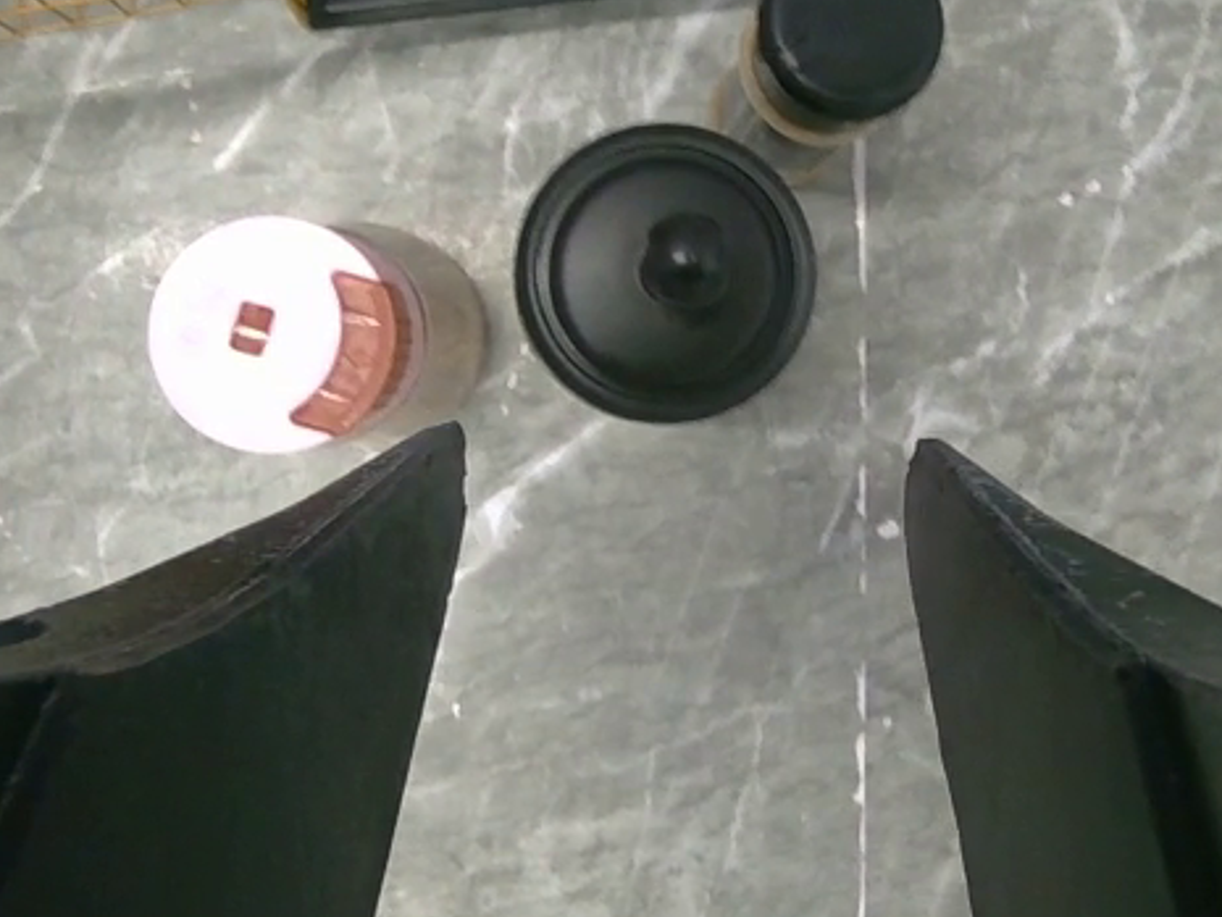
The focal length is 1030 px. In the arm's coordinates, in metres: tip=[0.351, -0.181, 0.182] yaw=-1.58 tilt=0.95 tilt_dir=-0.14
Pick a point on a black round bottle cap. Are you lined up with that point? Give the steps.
Black round bottle cap: pixel (666, 248)
Where the gripper would land if lowered vertically: (642, 435)
Error right in the picture: about 0.000 m
Error up in the picture: about 0.034 m
Picture right, in the arm's axes = (cos(yaw), sin(yaw)) = (cos(-1.58), sin(-1.58)) = (-0.009, -1.000)
Picture up, in the arm's axes = (-sin(yaw), cos(yaw)) = (1.000, -0.009)
Move = error right * picture right + error up * picture up = 0.000 * (-0.009, -1.000) + 0.034 * (1.000, -0.009) = (0.034, 0.000) m
New position = tip + move = (0.351, -0.181) + (0.034, 0.000) = (0.385, -0.181) m
Distance to move = sqrt(0.034^2 + 0.000^2) = 0.034 m
Lined up (within 0.02 m)? 0.034 >= 0.02, so no
